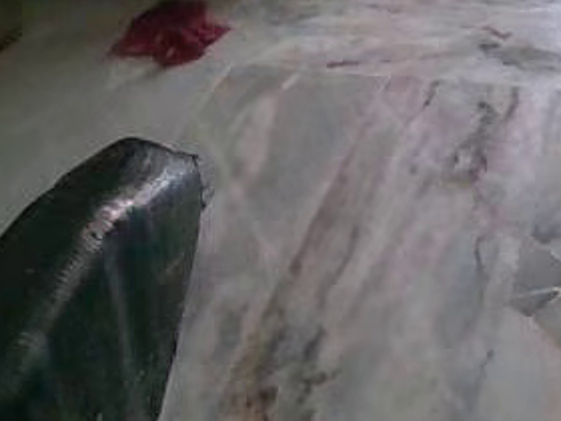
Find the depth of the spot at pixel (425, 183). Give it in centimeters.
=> ~123.0 centimeters.
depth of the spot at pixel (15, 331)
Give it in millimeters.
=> ~68 millimeters.
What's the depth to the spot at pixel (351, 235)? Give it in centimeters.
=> ~119.2 centimeters.
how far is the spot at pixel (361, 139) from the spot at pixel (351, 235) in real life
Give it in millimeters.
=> ~208 millimeters.
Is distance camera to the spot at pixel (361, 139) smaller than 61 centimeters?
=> No.
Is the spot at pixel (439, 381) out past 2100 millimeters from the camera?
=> No.
